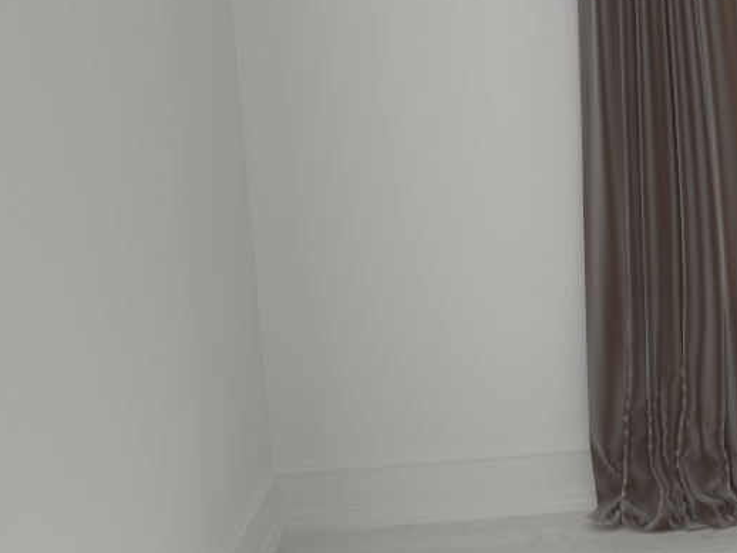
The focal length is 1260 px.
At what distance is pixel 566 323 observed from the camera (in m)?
3.70

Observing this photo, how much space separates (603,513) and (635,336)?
0.52m

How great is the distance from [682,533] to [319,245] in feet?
4.31

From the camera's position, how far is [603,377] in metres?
3.61

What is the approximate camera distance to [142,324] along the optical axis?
250cm

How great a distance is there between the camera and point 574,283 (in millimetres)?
3683

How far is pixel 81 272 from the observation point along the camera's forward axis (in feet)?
7.04

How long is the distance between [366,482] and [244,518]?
58 centimetres

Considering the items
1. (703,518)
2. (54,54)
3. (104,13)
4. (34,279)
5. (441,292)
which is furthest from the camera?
(441,292)

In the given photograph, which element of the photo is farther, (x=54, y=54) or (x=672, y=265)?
(x=672, y=265)

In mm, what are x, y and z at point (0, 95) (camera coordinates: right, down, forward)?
(-519, -258, 1834)

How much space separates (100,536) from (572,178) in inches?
76.8

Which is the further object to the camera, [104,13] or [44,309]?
[104,13]

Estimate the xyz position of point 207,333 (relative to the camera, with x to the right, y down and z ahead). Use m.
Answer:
(-0.38, 0.13, 3.05)

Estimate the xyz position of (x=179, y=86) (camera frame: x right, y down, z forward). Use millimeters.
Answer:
(-433, -441, 2944)

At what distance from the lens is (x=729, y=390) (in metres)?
3.55

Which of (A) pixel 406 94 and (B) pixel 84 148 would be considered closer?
(B) pixel 84 148

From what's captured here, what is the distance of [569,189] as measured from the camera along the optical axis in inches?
144

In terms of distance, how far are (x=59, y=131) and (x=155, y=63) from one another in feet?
2.29

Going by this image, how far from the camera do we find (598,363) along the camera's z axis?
11.9 ft

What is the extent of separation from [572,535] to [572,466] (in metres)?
0.27

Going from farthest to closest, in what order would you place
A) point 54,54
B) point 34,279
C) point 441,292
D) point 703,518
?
point 441,292, point 703,518, point 54,54, point 34,279

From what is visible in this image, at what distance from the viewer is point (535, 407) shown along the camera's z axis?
3732 mm
